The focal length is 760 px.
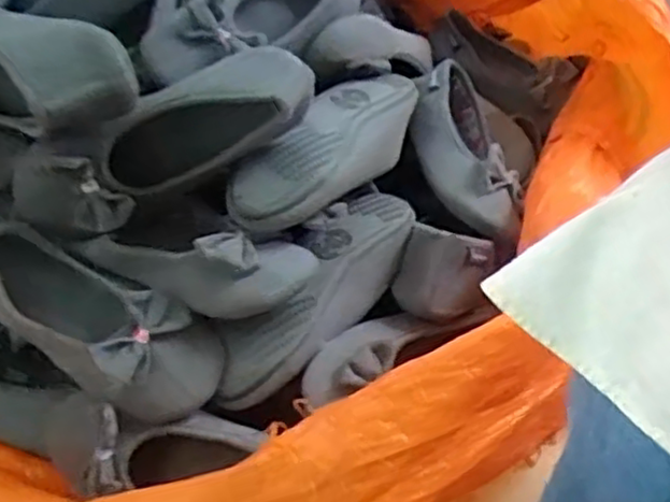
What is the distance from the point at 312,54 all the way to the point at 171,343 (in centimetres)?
29.7

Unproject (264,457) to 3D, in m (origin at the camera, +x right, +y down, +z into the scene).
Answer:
(-0.041, 0.120, 0.447)

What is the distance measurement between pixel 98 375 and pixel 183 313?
0.076 m

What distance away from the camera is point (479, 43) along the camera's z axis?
3.209ft

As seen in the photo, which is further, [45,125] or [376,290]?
[376,290]

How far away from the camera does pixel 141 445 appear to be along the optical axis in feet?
1.995

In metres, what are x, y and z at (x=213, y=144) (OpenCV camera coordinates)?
(-0.101, -0.089, 0.660)

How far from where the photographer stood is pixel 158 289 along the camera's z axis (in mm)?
613

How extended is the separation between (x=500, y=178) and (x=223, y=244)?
0.879 feet

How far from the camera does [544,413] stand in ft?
1.753

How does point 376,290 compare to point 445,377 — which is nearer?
point 445,377

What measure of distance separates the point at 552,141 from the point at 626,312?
0.530m

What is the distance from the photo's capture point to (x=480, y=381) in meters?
0.474

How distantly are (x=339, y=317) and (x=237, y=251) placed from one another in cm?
10.6

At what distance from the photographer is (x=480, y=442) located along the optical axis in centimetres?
47.8

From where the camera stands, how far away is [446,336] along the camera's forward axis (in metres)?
0.666

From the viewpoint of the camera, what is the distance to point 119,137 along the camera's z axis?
62.5 centimetres

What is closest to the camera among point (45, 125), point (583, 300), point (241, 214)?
point (583, 300)

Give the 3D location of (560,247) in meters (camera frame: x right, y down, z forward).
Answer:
(0.089, -0.001, 0.293)

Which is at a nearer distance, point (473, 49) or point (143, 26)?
point (143, 26)

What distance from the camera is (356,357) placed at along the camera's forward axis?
2.036 ft

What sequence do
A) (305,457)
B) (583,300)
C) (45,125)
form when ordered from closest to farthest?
(583,300) → (305,457) → (45,125)

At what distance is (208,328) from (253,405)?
0.233 feet
